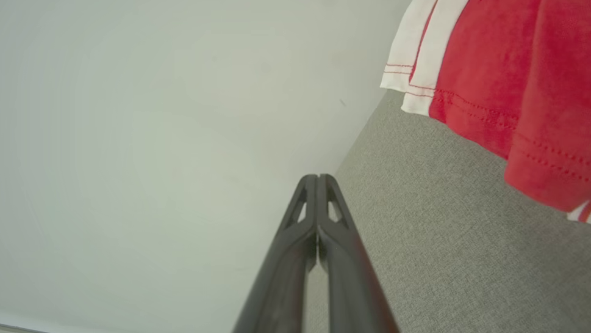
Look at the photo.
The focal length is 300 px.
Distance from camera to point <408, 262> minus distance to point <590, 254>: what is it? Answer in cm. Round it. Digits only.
11
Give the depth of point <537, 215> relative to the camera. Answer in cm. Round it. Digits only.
15
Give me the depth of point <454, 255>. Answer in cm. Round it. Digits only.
20
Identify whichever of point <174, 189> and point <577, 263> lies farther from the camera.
point <174, 189>
